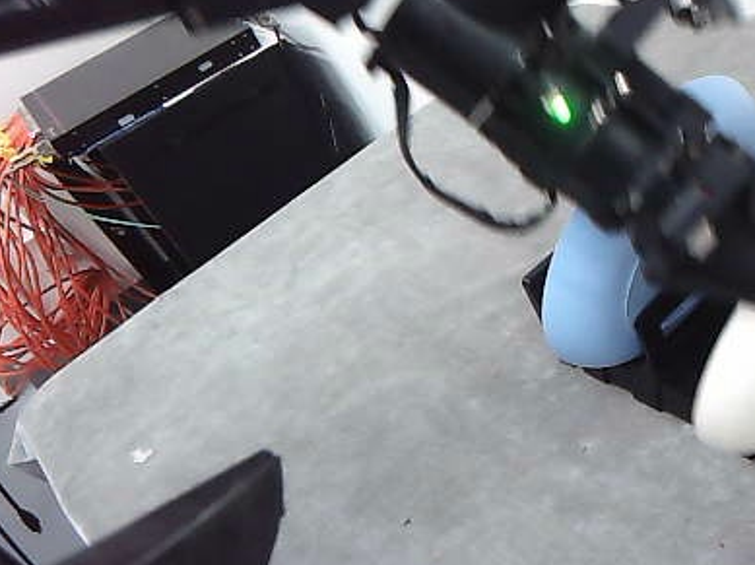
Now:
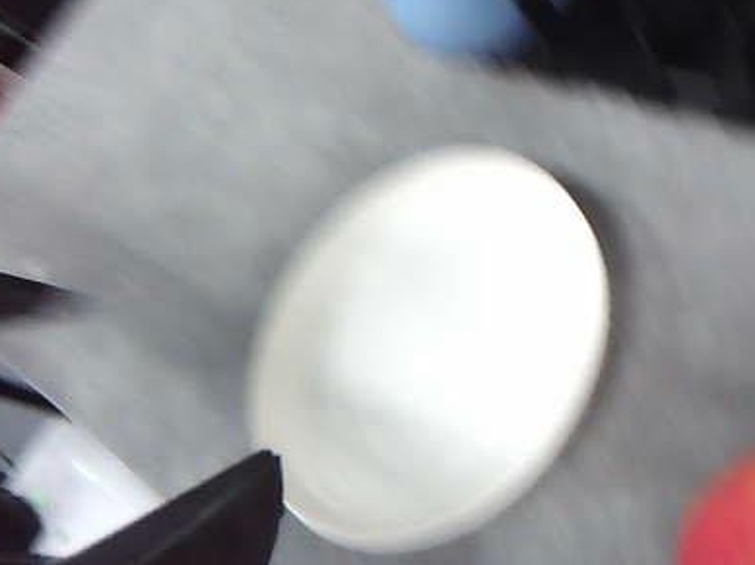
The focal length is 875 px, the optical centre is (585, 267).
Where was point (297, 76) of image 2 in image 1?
[424, 343]
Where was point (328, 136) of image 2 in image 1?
[438, 401]
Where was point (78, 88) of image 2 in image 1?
[224, 302]
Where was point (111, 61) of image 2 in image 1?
[261, 287]
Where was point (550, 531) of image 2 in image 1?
out of view
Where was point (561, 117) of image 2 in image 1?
[650, 438]
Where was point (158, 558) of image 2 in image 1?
on the gripper
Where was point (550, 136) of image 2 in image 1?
[637, 452]
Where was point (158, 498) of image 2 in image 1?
out of view
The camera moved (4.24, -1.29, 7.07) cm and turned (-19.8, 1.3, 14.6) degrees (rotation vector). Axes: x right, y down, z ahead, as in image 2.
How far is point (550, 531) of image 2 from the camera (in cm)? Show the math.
In image 1: out of view, so can't triangulate
Depth ≈ 38.1 cm
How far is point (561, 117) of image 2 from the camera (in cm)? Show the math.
In image 1: (650, 438)
Lens distortion: small
With the camera's turn undone = (650, 438) rotated by (19.8, -1.3, -14.6) degrees = (632, 116)
Parallax in x = 632 - 561 = 71 px
Pixels from centre = 632 - 585 = 47 px
Depth = (focal length * move right - pixels from centre * move ahead) / parallax = (875 * 4.24 - 47 * 7.07) / 71 = (3710 - 332.29) / 71 = 3377.71 / 71 = 47.6 cm
